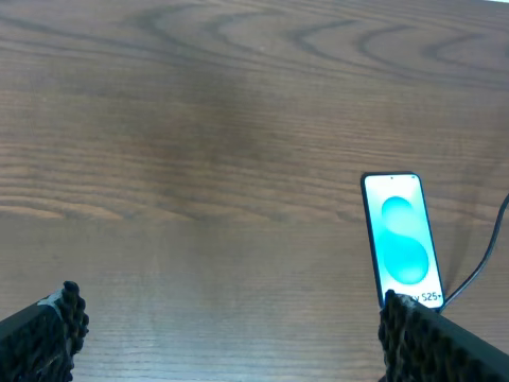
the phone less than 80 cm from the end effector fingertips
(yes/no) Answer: yes
